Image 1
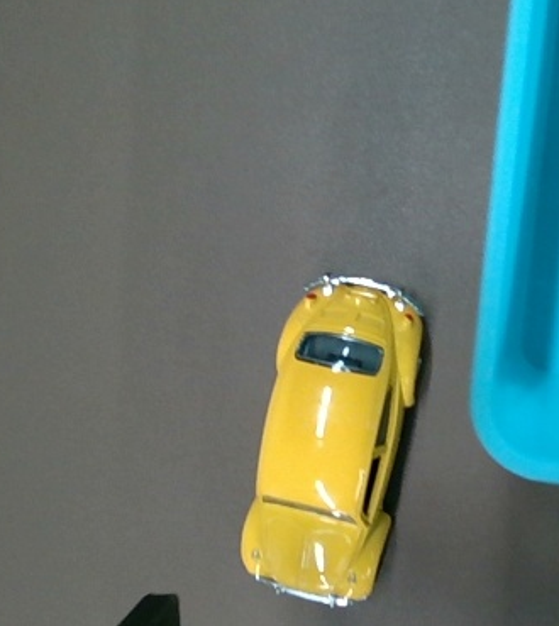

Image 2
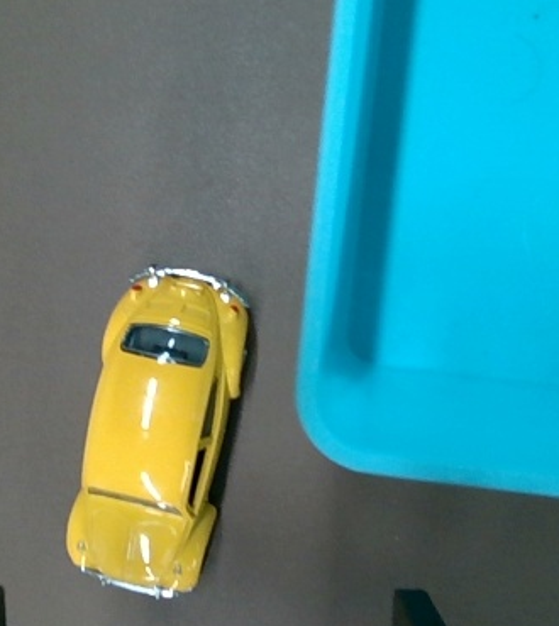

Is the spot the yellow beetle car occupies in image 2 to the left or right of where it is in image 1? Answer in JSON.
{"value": "left"}

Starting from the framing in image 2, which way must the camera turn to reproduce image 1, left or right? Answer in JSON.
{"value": "left"}

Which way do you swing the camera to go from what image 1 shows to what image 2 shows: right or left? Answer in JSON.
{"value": "right"}

